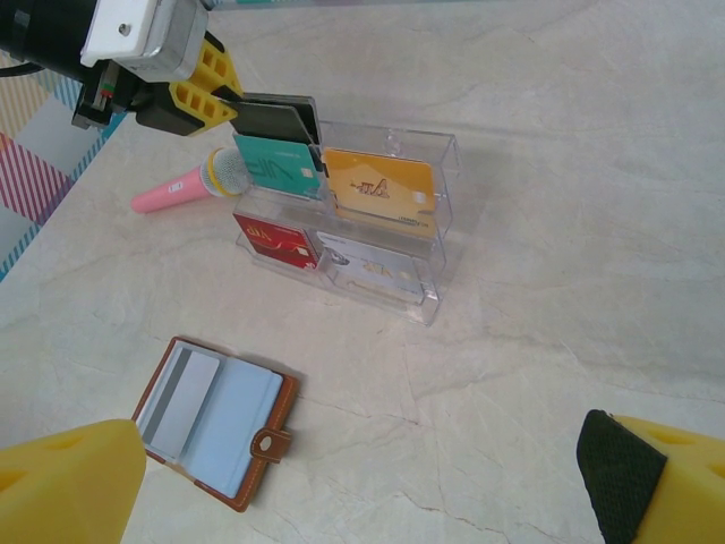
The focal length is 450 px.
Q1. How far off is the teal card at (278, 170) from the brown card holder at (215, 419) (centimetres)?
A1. approx. 22 cm

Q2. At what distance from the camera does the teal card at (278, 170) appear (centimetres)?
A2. approx. 38 cm

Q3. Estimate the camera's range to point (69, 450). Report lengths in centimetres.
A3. approx. 8 cm

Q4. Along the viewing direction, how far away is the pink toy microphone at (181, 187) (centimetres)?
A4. approx. 49 cm

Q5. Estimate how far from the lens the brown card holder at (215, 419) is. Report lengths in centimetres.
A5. approx. 37 cm

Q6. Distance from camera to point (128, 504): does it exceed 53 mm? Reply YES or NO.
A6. YES

